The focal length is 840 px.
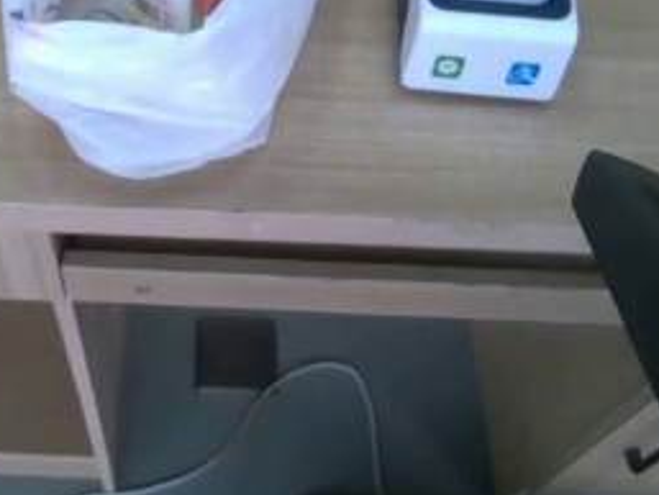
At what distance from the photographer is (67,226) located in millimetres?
467

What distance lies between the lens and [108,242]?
547 millimetres

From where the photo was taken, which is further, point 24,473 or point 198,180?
point 24,473

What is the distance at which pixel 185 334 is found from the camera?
117.8 centimetres

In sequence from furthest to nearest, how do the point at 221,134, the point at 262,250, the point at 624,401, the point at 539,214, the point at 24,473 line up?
1. the point at 24,473
2. the point at 624,401
3. the point at 262,250
4. the point at 539,214
5. the point at 221,134

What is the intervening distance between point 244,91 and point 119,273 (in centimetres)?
16.8

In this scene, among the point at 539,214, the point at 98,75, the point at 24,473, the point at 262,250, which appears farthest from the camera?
the point at 24,473

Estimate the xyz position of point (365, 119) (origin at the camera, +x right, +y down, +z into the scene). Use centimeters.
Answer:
(1.8, -7.5, 52.2)

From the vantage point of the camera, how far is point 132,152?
441 mm

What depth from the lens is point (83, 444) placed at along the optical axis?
0.967m

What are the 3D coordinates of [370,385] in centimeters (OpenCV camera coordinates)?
(4.6, 18.6, 118.2)

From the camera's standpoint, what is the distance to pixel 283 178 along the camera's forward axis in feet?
1.605

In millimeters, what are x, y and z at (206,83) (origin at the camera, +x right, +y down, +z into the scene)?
(-64, -82, 429)

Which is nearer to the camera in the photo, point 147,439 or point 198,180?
point 198,180

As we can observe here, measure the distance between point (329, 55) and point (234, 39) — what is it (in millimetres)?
136

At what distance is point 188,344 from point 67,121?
76.6cm

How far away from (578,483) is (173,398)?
0.489 meters

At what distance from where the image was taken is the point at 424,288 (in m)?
0.585

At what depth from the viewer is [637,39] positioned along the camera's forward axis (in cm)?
59.2

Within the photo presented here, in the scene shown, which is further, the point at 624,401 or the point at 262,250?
the point at 624,401

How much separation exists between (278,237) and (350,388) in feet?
2.336

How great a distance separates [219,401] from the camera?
1.134 metres

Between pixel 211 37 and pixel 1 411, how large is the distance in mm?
712
